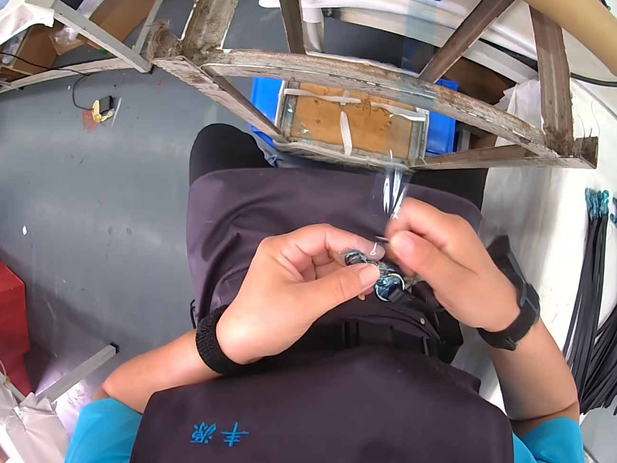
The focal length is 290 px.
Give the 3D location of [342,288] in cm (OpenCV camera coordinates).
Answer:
(2.2, 3.6, 18.1)

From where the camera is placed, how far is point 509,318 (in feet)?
0.567

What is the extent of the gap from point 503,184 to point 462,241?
50.8 centimetres

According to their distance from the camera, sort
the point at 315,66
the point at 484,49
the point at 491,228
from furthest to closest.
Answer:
the point at 491,228
the point at 484,49
the point at 315,66

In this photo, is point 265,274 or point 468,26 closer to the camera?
point 265,274

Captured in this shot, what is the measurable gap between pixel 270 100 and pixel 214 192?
34.8 centimetres

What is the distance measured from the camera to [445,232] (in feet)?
0.606

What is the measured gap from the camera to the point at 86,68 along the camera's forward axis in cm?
90.8

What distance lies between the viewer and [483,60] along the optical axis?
0.438 meters

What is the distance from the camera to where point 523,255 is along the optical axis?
16.28 inches

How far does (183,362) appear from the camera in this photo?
20.9cm

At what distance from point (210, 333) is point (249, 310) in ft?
0.140

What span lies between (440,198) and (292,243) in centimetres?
35.6

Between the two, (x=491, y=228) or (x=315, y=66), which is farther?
(x=491, y=228)

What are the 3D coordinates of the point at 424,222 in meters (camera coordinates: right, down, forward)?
(0.081, -0.007, 0.192)

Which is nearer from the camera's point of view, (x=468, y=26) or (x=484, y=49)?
(x=468, y=26)

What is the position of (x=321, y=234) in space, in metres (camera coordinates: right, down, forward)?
(0.009, 0.002, 0.201)

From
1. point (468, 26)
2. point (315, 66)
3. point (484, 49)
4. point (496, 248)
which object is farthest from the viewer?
point (484, 49)

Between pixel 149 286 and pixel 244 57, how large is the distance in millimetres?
1182

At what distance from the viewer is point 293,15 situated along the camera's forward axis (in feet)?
1.391

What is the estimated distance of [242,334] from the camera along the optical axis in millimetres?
187

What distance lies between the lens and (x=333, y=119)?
2.084ft

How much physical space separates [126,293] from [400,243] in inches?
51.15
